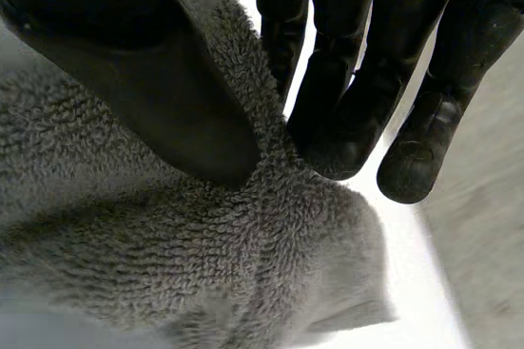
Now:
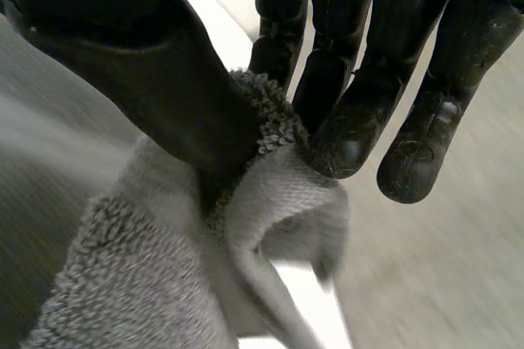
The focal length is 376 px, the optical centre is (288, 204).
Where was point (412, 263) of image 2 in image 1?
[501, 189]
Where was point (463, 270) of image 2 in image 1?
out of view
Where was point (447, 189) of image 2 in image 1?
out of view
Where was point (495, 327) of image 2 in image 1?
out of view
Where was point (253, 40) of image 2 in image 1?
out of view
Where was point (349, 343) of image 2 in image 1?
[439, 271]
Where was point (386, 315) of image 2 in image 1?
[476, 241]
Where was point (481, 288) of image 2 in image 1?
out of view
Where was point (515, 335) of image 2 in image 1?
out of view
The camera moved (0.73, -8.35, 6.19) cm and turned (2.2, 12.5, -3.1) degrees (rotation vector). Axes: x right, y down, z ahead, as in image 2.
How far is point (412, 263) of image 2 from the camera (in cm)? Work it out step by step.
In image 1: (501, 189)
Lens distortion: small
Corrected for the turn = (501, 189) rotated by (-2.2, -12.5, 3.1) degrees = (403, 213)
Disparity in y = 213 - 263 = -50 px
Pixels from centre = 213 - 204 = 9 px
Depth = (focal length * move down - pixels from centre * move ahead) / disparity = (376 * (-8.35) - 9 * 6.19) / (-50) = (-3139.6 - 55.71) / (-50) = -3195.31 / (-50) = 63.9 cm
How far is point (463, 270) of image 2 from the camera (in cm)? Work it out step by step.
In image 1: out of view, so can't triangulate
Depth by eye ~ 59.2 cm
